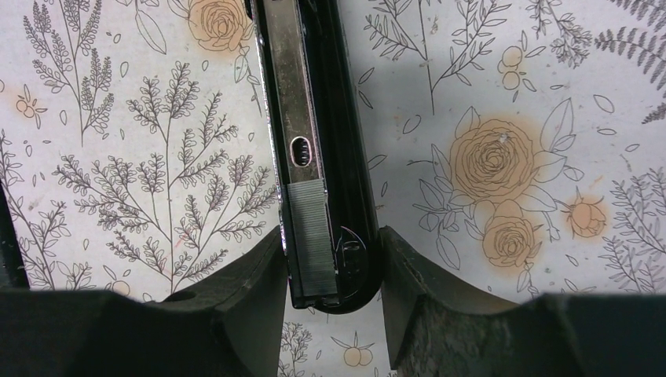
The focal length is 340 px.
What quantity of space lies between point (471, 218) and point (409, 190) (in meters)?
0.03

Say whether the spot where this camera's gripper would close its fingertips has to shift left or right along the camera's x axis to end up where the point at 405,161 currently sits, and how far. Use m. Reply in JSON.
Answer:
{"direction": "right", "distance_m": 0.034}

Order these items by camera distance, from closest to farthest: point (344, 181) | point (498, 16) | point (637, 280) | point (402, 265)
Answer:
point (402, 265), point (344, 181), point (498, 16), point (637, 280)

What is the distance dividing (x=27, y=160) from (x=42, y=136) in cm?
1.4

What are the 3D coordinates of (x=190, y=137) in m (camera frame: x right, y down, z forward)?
(-0.068, -0.025, 0.158)

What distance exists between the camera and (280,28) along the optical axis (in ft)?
0.40

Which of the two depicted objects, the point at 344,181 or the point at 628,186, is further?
the point at 628,186

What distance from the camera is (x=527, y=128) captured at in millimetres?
159

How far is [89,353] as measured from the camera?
35 millimetres

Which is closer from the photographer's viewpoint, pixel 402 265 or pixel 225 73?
pixel 402 265

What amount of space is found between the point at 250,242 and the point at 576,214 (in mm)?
161

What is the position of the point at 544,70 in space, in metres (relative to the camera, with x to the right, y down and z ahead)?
(0.096, -0.056, 0.155)

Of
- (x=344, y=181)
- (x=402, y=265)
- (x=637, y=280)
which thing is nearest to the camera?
(x=402, y=265)

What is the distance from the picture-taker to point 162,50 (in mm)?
151

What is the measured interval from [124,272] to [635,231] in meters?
0.26

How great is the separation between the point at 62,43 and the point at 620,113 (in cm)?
25.8

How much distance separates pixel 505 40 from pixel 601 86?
51 mm

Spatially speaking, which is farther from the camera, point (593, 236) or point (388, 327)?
point (593, 236)

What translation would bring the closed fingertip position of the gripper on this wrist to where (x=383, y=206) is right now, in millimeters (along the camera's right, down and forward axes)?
(24, -11, 15)

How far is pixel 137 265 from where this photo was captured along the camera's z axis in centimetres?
16.8

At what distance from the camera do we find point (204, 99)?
155 millimetres

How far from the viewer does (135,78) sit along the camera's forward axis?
153 millimetres

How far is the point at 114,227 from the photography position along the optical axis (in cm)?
16.4

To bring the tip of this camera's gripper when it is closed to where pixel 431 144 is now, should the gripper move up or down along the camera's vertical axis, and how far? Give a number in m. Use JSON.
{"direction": "up", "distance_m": 0.041}

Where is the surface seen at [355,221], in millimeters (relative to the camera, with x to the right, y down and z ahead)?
(7, 10, 123)

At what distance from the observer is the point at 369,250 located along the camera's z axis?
0.406 feet

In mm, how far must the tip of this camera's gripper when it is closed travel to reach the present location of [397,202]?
36
